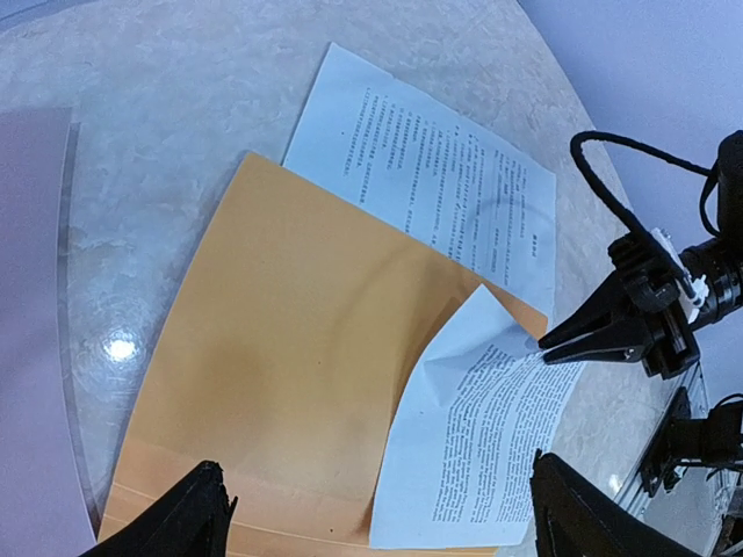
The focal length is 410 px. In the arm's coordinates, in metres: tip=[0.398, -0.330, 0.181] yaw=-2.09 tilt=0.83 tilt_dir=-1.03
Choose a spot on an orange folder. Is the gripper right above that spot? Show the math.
Orange folder: at (315, 349)
Where the gripper would land: (251, 422)
Error right in the image ≈ 0.042 m
Error up in the image ≈ 0.047 m
Image right, in the arm's axes = (cos(yaw), sin(yaw)) = (cos(-2.09), sin(-2.09)) = (-0.496, -0.868)
Image up, in the arm's axes = (-sin(yaw), cos(yaw)) = (0.868, -0.496)
Move = error right × image right + error up × image up = 0.042 × (-0.496, -0.868) + 0.047 × (0.868, -0.496) = (0.020, -0.060) m
Goal = tip + move = (0.398, -0.330) + (0.020, -0.060) = (0.418, -0.390) m
Distance to move = √(0.020² + (-0.060)²) = 0.063 m
Lined up (within 0.02 m)? 0.063 ≥ 0.02, so no
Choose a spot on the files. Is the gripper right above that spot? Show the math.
Files: at (476, 454)
Where the gripper would land: (251, 422)
Error right in the image ≈ 0.177 m
Error up in the image ≈ -0.038 m
Image right, in the arm's axes = (cos(yaw), sin(yaw)) = (cos(-2.09), sin(-2.09)) = (-0.496, -0.868)
Image up, in the arm's axes = (-sin(yaw), cos(yaw)) = (0.868, -0.496)
Move = error right × image right + error up × image up = 0.177 × (-0.496, -0.868) + (-0.038) × (0.868, -0.496) = (-0.121, -0.135) m
Goal = tip + move = (0.398, -0.330) + (-0.121, -0.135) = (0.277, -0.465) m
Distance to move = √((-0.121)² + (-0.135)²) = 0.181 m
Lined up (within 0.02 m)? 0.181 ≥ 0.02, so no
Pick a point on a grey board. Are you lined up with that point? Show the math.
Grey board: at (29, 291)
Where the gripper would land: (251, 422)
Error right in the image ≈ -0.140 m
Error up in the image ≈ 0.066 m
Image right, in the arm's axes = (cos(yaw), sin(yaw)) = (cos(-2.09), sin(-2.09)) = (-0.496, -0.868)
Image up, in the arm's axes = (-sin(yaw), cos(yaw)) = (0.868, -0.496)
Move = error right × image right + error up × image up = -0.140 × (-0.496, -0.868) + 0.066 × (0.868, -0.496) = (0.127, 0.089) m
Goal = tip + move = (0.398, -0.330) + (0.127, 0.089) = (0.525, -0.241) m
Distance to move = √(0.127² + 0.089²) = 0.155 m
Lined up (within 0.02 m)? 0.155 ≥ 0.02, so no
